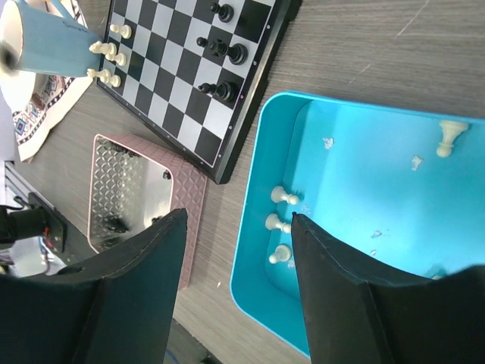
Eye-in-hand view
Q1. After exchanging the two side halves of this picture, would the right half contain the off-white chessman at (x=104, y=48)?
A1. Yes.

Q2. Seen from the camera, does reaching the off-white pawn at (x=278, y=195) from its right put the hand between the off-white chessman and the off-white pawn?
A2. No.

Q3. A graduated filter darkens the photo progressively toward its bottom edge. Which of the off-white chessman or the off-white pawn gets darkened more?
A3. The off-white pawn.

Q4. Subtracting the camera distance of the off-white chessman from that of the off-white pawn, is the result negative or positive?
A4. Negative.

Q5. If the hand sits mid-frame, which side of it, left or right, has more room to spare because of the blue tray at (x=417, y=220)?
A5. Left.

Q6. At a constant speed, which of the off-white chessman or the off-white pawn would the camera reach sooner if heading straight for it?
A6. The off-white pawn.

